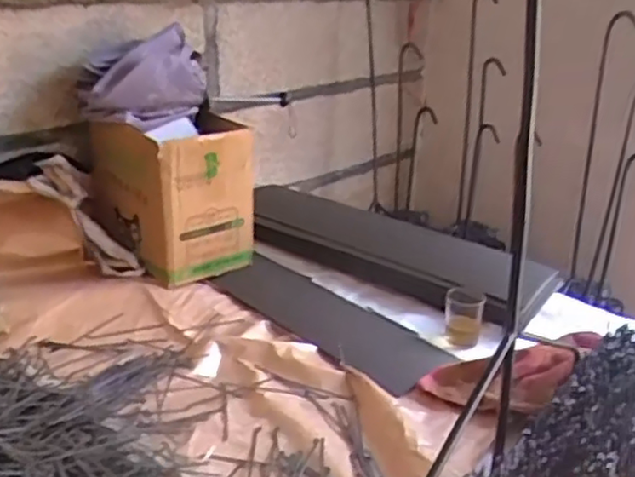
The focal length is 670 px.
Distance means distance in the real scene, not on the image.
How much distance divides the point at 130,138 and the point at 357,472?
64.8cm

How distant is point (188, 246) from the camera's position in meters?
1.102

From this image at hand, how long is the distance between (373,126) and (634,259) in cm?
76.9

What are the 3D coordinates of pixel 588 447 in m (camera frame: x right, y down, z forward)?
(0.237, 0.183, 0.589)

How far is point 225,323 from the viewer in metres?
1.032

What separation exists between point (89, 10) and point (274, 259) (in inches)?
21.47

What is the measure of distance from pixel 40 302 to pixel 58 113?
1.097 ft

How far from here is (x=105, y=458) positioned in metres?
0.686

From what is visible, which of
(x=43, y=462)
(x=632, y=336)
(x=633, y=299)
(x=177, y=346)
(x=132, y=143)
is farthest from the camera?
(x=633, y=299)

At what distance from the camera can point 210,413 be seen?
2.700 ft

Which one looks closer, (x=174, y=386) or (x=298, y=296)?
(x=174, y=386)

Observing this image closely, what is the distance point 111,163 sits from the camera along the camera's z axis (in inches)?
46.24

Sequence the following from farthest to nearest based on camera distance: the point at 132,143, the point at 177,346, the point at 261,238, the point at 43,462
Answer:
the point at 261,238 → the point at 132,143 → the point at 177,346 → the point at 43,462

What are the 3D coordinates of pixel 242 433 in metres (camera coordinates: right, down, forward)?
(-0.089, 0.230, 0.792)

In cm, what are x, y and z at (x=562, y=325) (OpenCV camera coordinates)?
(40.6, 14.5, 111.6)

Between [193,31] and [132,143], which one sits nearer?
[132,143]

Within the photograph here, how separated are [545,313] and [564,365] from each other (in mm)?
264

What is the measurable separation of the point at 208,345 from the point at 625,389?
1.653 feet

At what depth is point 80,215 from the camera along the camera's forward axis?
3.804 feet

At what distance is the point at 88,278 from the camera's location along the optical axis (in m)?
1.114

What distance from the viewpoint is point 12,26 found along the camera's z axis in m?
1.084

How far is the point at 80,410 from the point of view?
29.57 inches

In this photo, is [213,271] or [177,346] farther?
[213,271]
